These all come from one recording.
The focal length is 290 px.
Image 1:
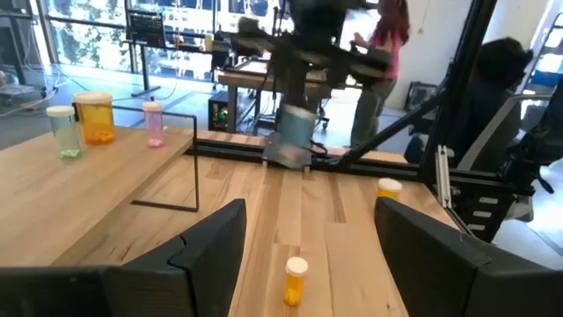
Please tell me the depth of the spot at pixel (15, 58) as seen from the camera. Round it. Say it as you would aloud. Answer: one hundred thirty-six inches
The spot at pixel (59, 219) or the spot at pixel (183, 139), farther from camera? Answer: the spot at pixel (183, 139)
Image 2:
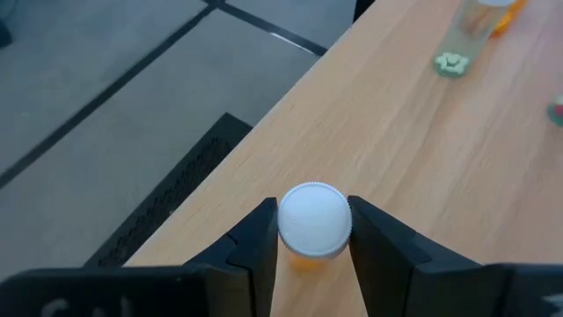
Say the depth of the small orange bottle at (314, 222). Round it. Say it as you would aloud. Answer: four inches
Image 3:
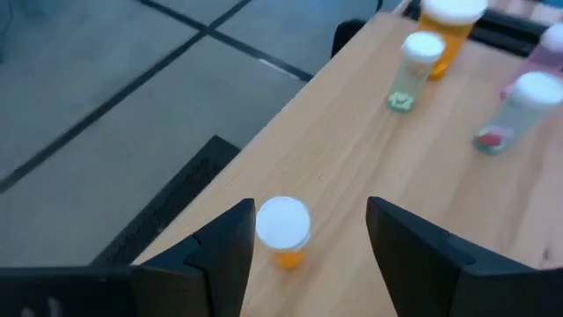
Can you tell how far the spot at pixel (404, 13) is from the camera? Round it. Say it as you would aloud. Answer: thirteen inches
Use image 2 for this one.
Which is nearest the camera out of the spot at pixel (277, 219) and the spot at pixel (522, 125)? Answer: the spot at pixel (277, 219)
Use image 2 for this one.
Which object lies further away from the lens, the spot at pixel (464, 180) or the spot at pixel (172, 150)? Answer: the spot at pixel (172, 150)
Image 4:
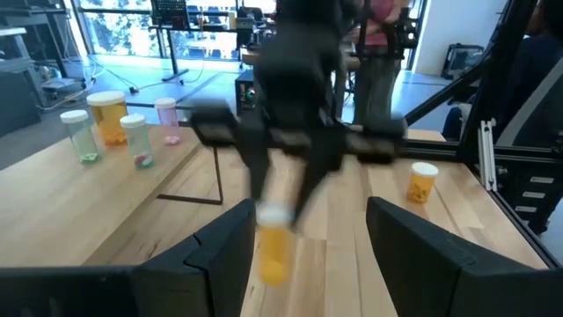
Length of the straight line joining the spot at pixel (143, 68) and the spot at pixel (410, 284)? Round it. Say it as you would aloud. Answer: two hundred nine inches
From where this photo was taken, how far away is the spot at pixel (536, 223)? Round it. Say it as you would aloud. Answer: twenty-eight inches
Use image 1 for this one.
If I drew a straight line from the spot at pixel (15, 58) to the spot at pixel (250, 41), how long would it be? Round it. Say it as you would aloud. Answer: one hundred eighty-four inches
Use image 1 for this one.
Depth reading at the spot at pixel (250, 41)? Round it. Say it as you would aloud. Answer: thirteen inches
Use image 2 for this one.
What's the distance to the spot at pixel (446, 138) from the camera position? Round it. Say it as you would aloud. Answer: seven inches
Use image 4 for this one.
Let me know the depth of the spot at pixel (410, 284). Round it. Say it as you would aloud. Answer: three inches
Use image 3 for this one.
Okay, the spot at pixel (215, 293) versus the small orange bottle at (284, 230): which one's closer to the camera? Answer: the spot at pixel (215, 293)
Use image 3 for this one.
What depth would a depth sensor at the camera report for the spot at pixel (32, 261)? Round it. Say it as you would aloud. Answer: forty-six inches
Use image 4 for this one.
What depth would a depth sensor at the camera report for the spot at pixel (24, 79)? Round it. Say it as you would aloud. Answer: one hundred sixteen inches
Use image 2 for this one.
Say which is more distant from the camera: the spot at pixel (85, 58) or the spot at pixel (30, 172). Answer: the spot at pixel (85, 58)
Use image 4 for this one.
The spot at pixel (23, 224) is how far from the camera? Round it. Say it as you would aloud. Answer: ten inches
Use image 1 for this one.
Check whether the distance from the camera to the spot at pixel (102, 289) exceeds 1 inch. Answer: yes
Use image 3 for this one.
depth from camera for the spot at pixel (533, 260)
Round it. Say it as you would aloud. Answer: seven inches
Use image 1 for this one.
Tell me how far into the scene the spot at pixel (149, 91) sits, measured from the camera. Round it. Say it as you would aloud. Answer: one hundred sixty-three inches
